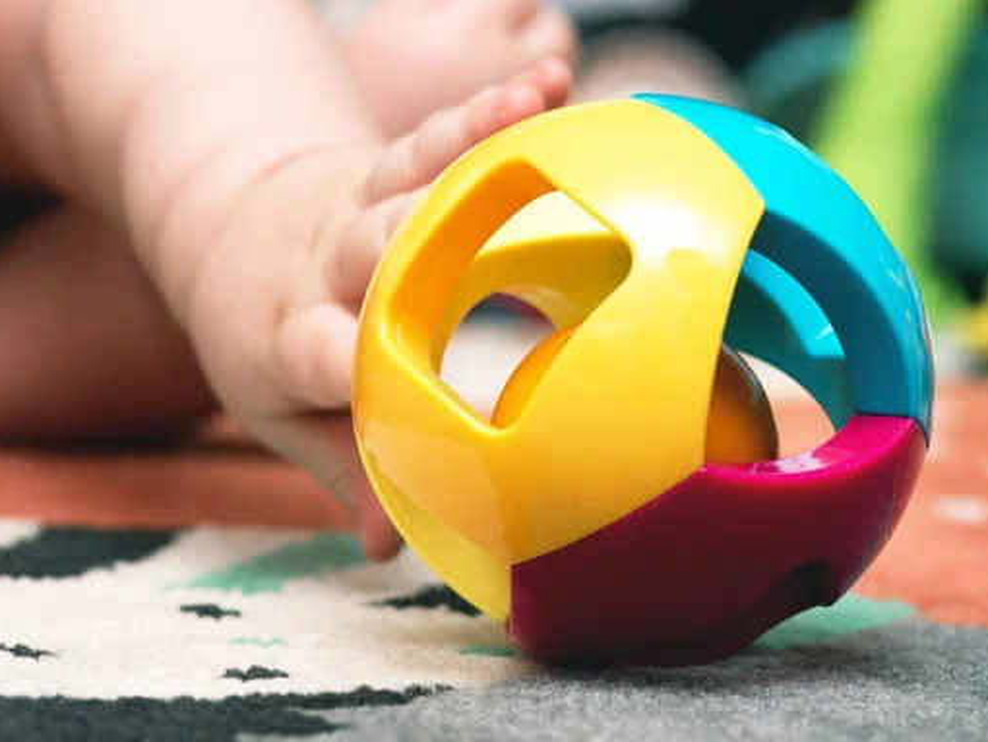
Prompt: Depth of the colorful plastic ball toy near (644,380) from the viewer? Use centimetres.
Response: 36.5 centimetres.

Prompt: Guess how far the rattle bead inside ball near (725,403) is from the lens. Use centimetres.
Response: 39.3 centimetres.

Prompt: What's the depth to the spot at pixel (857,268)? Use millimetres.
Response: 383 millimetres.

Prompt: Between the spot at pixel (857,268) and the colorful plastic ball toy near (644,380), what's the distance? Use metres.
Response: 0.048 metres.

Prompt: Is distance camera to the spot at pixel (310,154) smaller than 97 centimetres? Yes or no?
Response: Yes.

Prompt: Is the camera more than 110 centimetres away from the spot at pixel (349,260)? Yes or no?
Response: No.

